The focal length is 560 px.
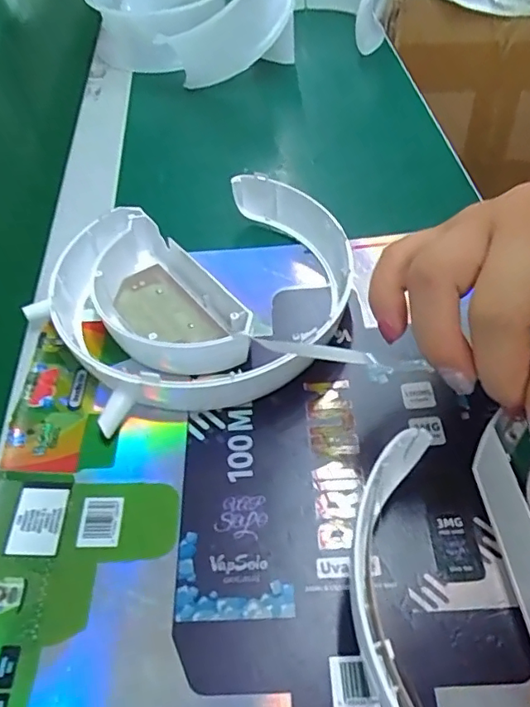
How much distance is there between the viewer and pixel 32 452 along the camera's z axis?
0.26m

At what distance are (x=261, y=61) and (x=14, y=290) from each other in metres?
0.79

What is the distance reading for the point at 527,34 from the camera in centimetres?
53.7

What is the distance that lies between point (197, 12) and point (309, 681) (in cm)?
52.4

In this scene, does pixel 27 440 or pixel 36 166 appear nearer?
pixel 27 440

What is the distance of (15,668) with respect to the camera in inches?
7.97

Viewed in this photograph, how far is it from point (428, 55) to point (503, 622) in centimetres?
51.6

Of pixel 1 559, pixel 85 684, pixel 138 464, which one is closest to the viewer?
pixel 85 684

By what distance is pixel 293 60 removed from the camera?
0.52 metres

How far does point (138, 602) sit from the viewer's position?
0.22 meters

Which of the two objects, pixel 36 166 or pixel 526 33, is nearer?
pixel 526 33

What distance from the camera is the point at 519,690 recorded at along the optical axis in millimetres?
195

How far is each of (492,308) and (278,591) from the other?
134 millimetres

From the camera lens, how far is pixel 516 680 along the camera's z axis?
0.20 m

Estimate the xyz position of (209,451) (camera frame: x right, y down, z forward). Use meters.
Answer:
(-0.026, 0.046, 0.264)

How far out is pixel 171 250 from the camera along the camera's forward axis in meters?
0.33

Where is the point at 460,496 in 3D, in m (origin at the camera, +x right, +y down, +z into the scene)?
(0.084, 0.061, 0.240)

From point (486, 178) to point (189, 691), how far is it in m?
0.60

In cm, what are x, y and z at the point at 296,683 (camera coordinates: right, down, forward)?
(1.1, 11.8, 20.1)

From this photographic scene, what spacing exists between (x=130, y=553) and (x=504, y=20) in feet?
1.87

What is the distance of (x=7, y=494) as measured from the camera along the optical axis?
0.802ft

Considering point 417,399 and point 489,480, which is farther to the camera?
point 417,399

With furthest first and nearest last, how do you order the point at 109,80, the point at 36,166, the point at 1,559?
the point at 36,166
the point at 109,80
the point at 1,559
